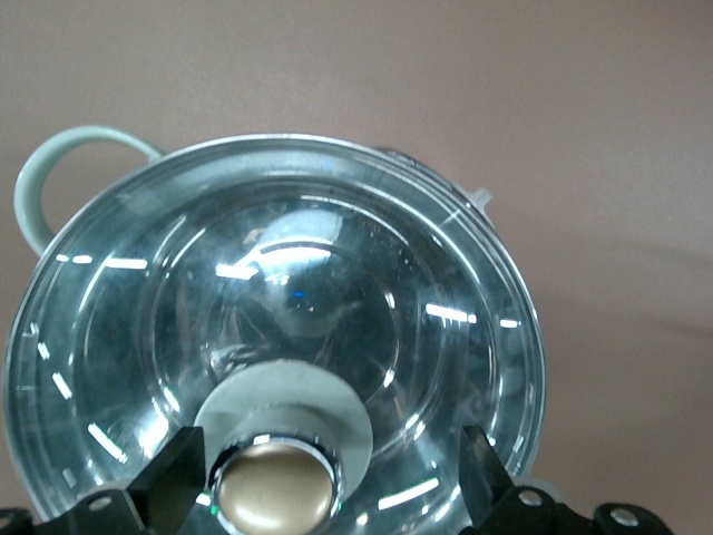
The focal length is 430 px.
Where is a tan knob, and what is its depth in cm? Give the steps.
Location: (275, 490)
Endpoints: (217, 488), (333, 488)
Size in pixels = 333 - 217 = 116 px
Physical size ≈ 3.9 cm
Distance from the camera = focal length × physical size / size in pixels = 430 × 3.9 / 116 = 14.5 cm
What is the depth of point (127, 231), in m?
0.193
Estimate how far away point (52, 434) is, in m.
0.202
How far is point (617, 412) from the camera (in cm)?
37.3
